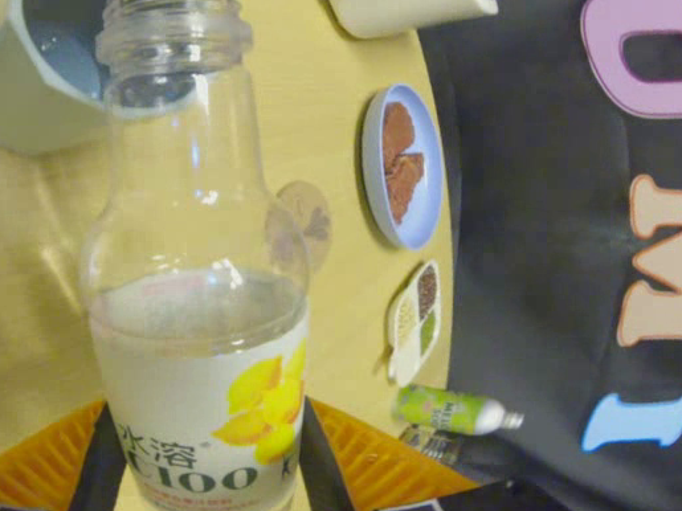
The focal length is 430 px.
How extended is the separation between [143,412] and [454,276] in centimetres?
82.2

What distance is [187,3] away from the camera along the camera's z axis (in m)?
0.07

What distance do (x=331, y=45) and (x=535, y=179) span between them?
49.6cm

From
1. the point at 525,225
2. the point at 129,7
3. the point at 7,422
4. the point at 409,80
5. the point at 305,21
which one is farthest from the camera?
the point at 525,225

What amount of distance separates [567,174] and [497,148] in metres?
0.15

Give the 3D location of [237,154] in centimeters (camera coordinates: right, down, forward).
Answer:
(-2.1, -2.5, 8.9)

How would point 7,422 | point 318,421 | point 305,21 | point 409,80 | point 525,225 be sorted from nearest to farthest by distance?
point 318,421
point 7,422
point 305,21
point 409,80
point 525,225

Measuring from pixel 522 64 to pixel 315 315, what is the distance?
636 mm

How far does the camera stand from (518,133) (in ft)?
2.36

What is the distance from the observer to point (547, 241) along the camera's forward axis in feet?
2.44

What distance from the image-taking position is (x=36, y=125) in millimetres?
128

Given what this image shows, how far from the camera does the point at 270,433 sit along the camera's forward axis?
106 mm

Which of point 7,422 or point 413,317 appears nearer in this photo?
point 7,422

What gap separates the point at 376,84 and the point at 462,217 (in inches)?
17.26

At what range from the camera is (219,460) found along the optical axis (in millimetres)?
99

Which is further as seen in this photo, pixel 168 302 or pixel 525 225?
pixel 525 225

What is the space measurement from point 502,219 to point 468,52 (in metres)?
0.36

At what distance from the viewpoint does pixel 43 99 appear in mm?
106

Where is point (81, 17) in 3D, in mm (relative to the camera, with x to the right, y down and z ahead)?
(-121, -140, 158)

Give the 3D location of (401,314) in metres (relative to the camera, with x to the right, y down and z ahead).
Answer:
(0.077, 0.081, 0.522)

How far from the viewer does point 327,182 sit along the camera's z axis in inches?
15.95

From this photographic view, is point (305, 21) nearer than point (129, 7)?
No

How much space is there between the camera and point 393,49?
19.59 inches
